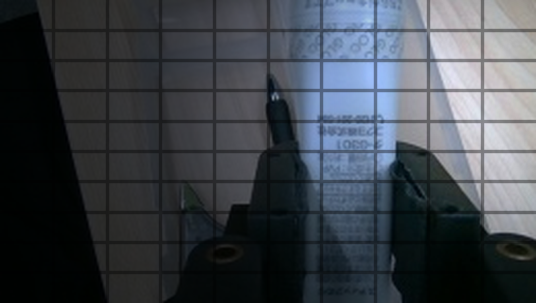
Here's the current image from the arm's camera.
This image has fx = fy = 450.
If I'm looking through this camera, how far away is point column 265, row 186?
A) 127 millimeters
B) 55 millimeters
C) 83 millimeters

C

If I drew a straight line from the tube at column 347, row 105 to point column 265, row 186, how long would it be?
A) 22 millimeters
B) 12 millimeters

A

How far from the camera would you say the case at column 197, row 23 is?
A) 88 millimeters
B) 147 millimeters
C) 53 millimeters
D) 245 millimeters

D

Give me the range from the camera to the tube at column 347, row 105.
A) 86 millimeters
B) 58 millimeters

A

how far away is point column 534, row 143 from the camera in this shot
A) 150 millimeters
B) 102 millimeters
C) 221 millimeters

C

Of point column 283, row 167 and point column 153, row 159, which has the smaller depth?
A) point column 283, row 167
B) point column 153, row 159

A

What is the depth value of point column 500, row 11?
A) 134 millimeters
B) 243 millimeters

B

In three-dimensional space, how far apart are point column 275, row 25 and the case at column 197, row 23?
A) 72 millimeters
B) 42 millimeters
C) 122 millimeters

B

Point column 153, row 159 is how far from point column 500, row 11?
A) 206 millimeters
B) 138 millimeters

A

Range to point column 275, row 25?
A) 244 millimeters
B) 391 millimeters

A

